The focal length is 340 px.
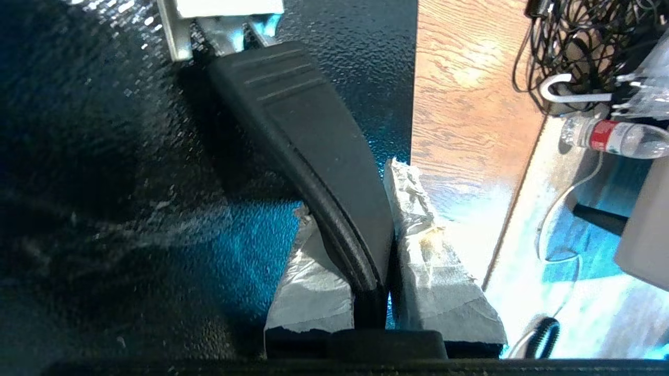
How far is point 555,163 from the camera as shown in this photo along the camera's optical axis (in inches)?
30.92

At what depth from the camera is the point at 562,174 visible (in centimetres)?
80.5

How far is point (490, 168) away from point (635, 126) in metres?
0.294

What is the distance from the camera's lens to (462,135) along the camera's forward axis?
0.640 m

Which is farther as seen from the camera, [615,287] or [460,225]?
[615,287]

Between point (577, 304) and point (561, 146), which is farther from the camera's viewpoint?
point (577, 304)

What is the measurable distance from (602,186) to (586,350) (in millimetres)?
757

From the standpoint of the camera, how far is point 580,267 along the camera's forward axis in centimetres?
100.3

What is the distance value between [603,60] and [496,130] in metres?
0.313

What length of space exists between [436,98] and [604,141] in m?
0.407

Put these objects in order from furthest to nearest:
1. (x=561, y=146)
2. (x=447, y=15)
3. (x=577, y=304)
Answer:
(x=577, y=304) → (x=561, y=146) → (x=447, y=15)

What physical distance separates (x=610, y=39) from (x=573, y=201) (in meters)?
0.383

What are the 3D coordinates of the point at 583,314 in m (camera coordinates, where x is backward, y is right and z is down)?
(-1.133, 0.853, 0.423)

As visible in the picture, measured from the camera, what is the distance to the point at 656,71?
0.553m

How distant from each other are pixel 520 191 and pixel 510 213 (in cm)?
5.6

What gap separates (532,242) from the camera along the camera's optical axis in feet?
2.769

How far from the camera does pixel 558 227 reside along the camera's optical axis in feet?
2.857

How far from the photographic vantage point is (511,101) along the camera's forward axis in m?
0.687

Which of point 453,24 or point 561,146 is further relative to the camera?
point 561,146

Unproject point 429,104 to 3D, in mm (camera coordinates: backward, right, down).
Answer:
(-581, 168, -147)

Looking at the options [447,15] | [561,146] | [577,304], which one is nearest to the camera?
[447,15]

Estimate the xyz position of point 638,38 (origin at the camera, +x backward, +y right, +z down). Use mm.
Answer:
(-704, 647, -320)

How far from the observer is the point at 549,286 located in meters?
0.950
